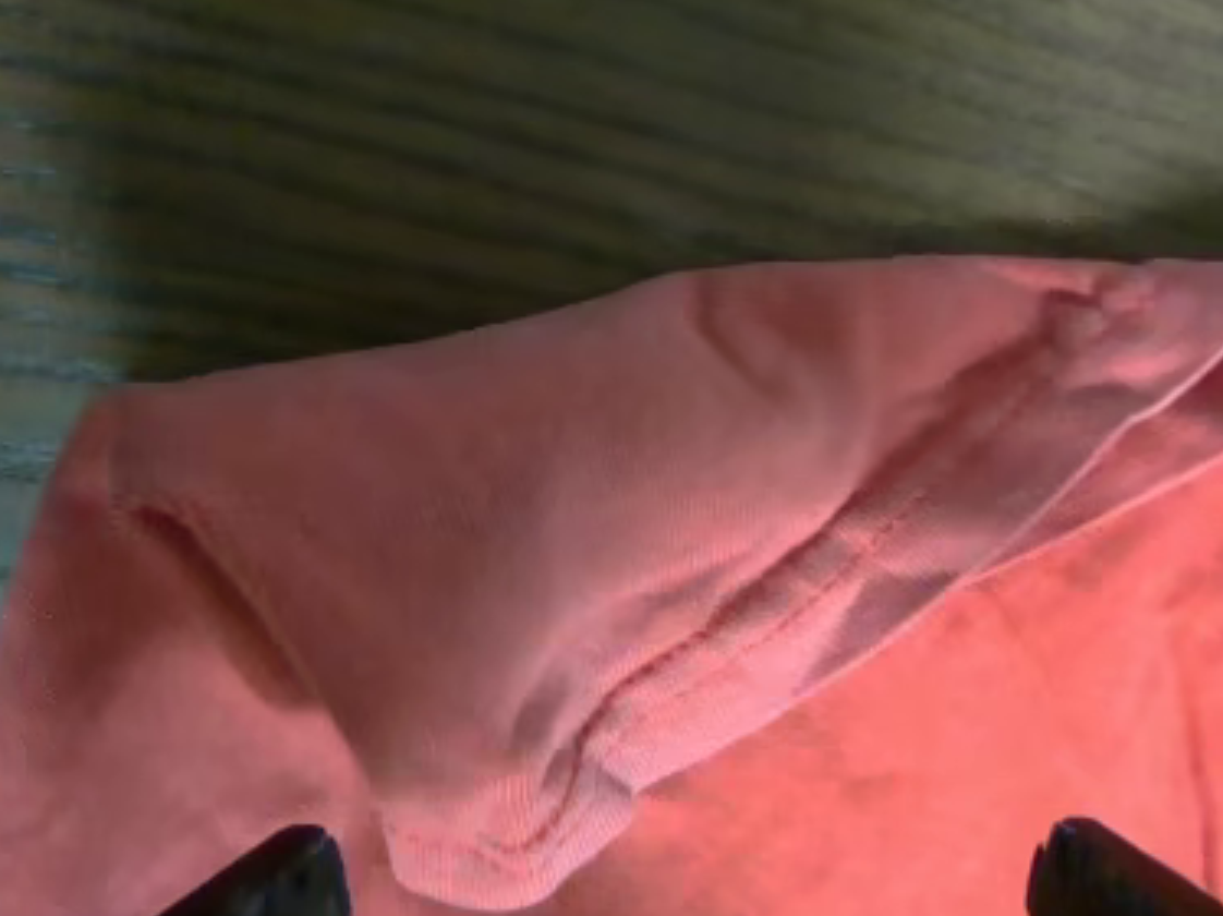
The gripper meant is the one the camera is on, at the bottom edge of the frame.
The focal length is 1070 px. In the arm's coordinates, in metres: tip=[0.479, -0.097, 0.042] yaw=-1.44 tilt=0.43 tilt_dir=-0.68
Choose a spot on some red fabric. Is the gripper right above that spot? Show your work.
Red fabric: pixel (730, 583)
Spot straight below the gripper: (593, 739)
Offset right in the picture ≈ 0.018 m
Offset up in the picture ≈ 0.017 m
Picture right, in the arm's axes = (cos(yaw), sin(yaw)) = (cos(-1.44), sin(-1.44)) = (0.130, -0.991)
Picture up, in the arm's axes = (-sin(yaw), cos(yaw)) = (0.991, 0.130)
Move = offset right × picture right + offset up × picture up = 0.018 × (0.130, -0.991) + 0.017 × (0.991, 0.130) = (0.019, -0.016) m
Target = tip + move = (0.479, -0.097) + (0.019, -0.016) = (0.498, -0.113) m
Length of the move = √(0.019² + (-0.016)²) = 0.025 m
Lined up (within 0.02 m)? 0.025 ≥ 0.02, so no
